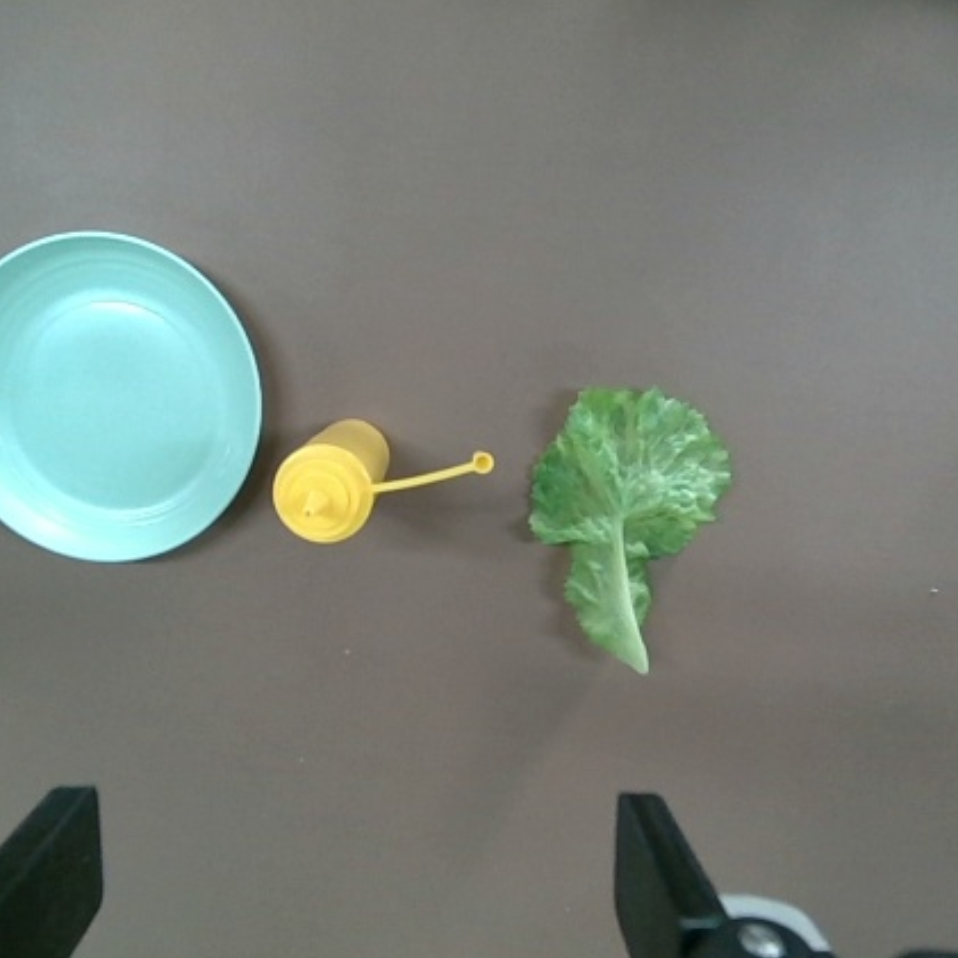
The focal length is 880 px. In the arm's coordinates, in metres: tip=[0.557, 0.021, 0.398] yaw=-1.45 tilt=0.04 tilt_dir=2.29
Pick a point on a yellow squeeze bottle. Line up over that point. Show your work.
Yellow squeeze bottle: at (331, 479)
Going straight down, the gripper lands at: (424, 498)
Offset right in the picture ≈ -0.039 m
Offset up in the picture ≈ 0.032 m
Picture right, in the arm's axes = (cos(yaw), sin(yaw)) = (cos(-1.45), sin(-1.45)) = (0.121, -0.993)
Picture up, in the arm's axes = (-sin(yaw), cos(yaw)) = (0.993, 0.121)
Move = offset right × picture right + offset up × picture up = -0.039 × (0.121, -0.993) + 0.032 × (0.993, 0.121) = (0.027, 0.043) m
Goal = tip + move = (0.557, 0.021) + (0.027, 0.043) = (0.584, 0.064) m
Length of the move = √(0.027² + 0.043²) = 0.051 m
Already lined up (within 0.02 m)? 0.051 ≥ 0.02, so no
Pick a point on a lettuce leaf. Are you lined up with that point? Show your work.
Lettuce leaf: at (633, 476)
Going straight down, the gripper lands at: (424, 498)
Offset right in the picture ≈ 0.129 m
Offset up in the picture ≈ 0.015 m
Picture right, in the arm's axes = (cos(yaw), sin(yaw)) = (cos(-1.45), sin(-1.45)) = (0.121, -0.993)
Picture up, in the arm's axes = (-sin(yaw), cos(yaw)) = (0.993, 0.121)
Move = offset right × picture right + offset up × picture up = 0.129 × (0.121, -0.993) + 0.015 × (0.993, 0.121) = (0.031, -0.126) m
Goal = tip + move = (0.557, 0.021) + (0.031, -0.126) = (0.588, -0.105) m
Length of the move = √(0.031² + (-0.126)²) = 0.130 m
Lined up (within 0.02 m)? 0.130 ≥ 0.02, so no
